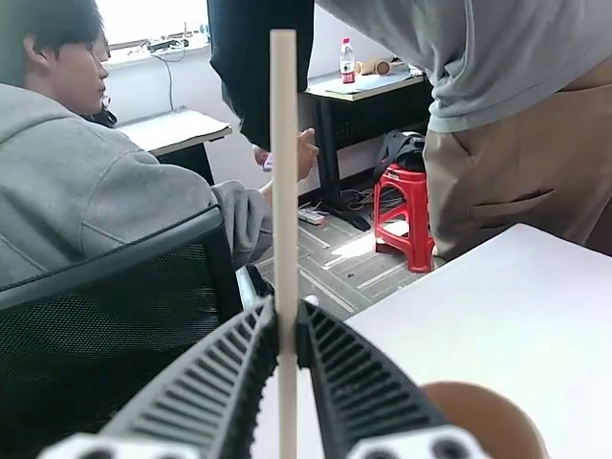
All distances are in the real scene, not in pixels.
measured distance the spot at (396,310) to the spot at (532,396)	14.4 cm.
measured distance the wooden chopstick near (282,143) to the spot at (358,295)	154.9 cm.
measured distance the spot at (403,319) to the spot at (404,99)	205.8 cm.
